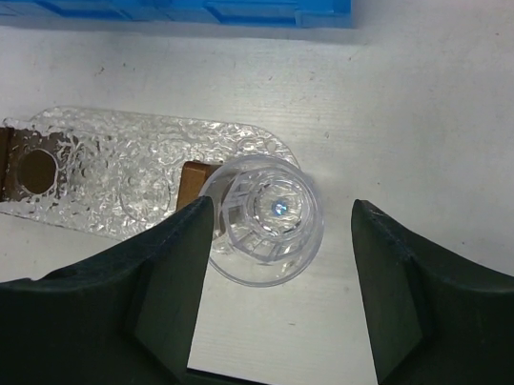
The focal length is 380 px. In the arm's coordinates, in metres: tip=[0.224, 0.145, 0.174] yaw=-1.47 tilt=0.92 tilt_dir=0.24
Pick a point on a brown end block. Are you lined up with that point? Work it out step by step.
Brown end block: pixel (195, 172)
Spot straight below the gripper: (320, 189)
Offset right in the picture ≈ -0.077 m
Offset up in the picture ≈ 0.014 m
Picture right, in the arm's axes = (cos(yaw), sin(yaw)) = (cos(-1.47), sin(-1.47)) = (0.101, -0.995)
Picture up, in the arm's axes = (-sin(yaw), cos(yaw)) = (0.995, 0.101)
Move = offset right × picture right + offset up × picture up = -0.077 × (0.101, -0.995) + 0.014 × (0.995, 0.101) = (0.006, 0.078) m
Goal = tip + move = (0.224, 0.145) + (0.006, 0.078) = (0.230, 0.223) m
Distance to move = √(0.006² + 0.078²) = 0.078 m
Lined up (within 0.02 m)? 0.078 ≥ 0.02, so no
